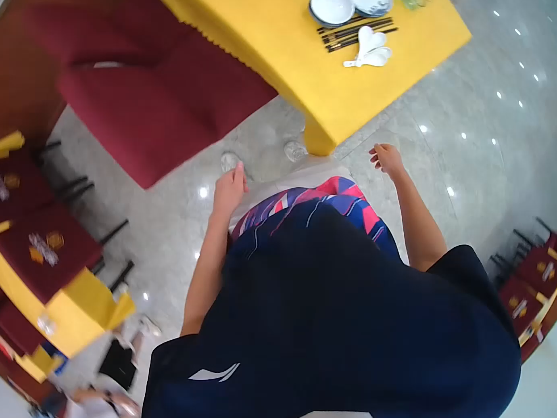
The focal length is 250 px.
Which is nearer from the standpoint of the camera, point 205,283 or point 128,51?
point 205,283

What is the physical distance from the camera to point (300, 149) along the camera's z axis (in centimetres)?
136.0

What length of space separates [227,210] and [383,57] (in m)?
0.617

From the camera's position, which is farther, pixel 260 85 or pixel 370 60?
pixel 260 85

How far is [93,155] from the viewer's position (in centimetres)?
133.1

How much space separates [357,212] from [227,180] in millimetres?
297

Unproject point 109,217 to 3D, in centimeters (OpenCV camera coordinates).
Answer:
(-115.3, 6.1, 141.8)

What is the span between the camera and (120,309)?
1086 mm

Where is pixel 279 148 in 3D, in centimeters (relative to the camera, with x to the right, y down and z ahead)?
(1.1, -34.8, 140.1)

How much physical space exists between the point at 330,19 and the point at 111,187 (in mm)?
1611

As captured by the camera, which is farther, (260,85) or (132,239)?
(132,239)

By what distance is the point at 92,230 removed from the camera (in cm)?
132.8

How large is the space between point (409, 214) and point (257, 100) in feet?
2.321

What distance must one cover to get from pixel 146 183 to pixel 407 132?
5.129ft

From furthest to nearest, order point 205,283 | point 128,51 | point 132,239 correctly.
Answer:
point 132,239, point 128,51, point 205,283

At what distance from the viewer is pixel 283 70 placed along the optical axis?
60.3 centimetres

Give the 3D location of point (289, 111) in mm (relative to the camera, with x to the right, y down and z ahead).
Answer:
(71, -567, 1363)

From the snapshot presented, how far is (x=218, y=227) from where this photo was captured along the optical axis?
500 millimetres

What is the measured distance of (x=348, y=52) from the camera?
1.917 ft

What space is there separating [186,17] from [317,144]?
0.728m

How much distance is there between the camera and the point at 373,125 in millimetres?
1373

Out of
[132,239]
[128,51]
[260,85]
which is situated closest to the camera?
[128,51]

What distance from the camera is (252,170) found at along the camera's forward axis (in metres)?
1.459
